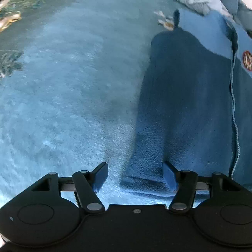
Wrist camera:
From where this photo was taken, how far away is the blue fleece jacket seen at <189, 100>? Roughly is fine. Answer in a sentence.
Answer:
I'd say 19 centimetres.
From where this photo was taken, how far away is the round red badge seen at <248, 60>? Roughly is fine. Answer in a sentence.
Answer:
I'd say 25 centimetres.
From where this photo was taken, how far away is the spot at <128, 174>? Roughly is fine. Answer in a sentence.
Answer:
I'd say 15 centimetres.
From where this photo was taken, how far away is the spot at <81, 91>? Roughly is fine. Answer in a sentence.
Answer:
I'd say 18 centimetres.
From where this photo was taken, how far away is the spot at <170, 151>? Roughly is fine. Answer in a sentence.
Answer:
I'd say 16 centimetres.
